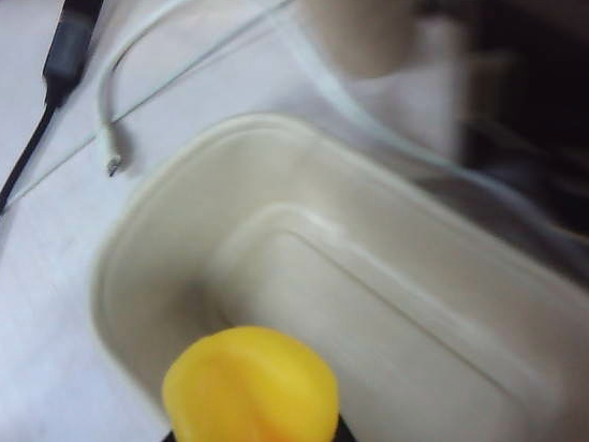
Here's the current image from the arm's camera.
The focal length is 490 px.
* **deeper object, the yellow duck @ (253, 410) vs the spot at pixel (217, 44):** the spot at pixel (217, 44)
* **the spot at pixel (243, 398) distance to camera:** 9.0 cm
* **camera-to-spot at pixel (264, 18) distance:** 28.8 cm
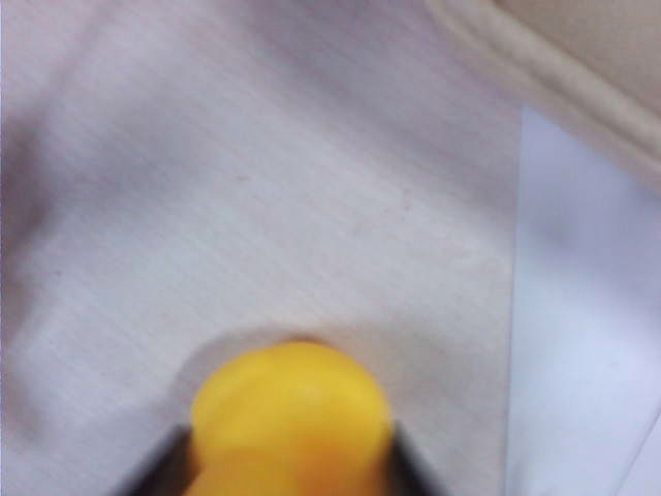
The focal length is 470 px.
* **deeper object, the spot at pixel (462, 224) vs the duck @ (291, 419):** the spot at pixel (462, 224)
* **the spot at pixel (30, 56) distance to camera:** 11.2 cm
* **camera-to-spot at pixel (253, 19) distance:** 11.2 cm
